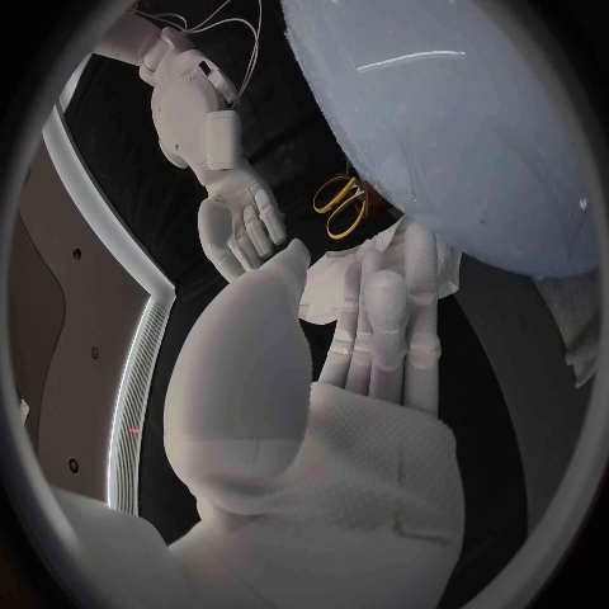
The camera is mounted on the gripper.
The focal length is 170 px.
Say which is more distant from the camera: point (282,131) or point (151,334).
point (151,334)

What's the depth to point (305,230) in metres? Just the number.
0.903

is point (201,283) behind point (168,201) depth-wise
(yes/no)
Yes

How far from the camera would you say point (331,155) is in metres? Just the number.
0.866

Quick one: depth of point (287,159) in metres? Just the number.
0.860

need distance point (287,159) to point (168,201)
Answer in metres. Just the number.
0.814

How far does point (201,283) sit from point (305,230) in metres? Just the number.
0.914

